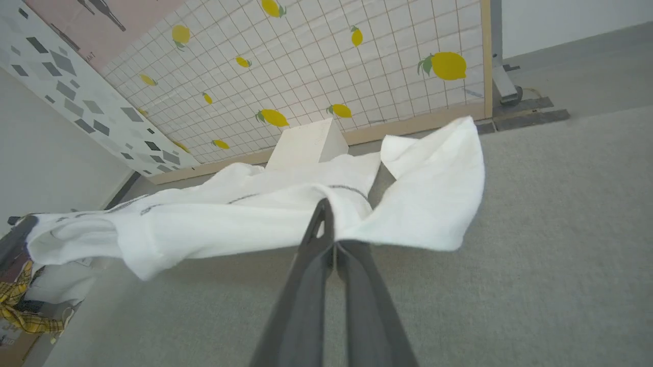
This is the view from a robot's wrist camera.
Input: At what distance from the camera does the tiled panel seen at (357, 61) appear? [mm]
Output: around 702 mm
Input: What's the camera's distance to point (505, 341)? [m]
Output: around 0.150 m
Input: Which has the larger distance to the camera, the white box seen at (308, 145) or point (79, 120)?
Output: point (79, 120)
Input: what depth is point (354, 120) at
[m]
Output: around 0.859 m
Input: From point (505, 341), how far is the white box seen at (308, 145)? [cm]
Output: around 73.1 cm
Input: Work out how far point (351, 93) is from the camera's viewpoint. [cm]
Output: around 78.3 cm
